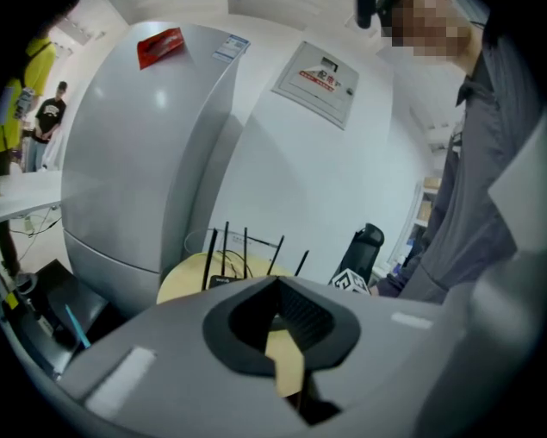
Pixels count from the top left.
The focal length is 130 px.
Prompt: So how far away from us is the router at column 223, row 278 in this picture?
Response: about 0.380 m

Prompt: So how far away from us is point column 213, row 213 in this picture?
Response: about 0.629 m

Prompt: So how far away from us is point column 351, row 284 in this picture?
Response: about 0.256 m

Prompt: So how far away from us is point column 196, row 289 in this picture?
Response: about 0.338 m

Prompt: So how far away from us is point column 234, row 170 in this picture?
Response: about 0.592 m

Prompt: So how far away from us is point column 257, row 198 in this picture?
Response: about 0.640 m

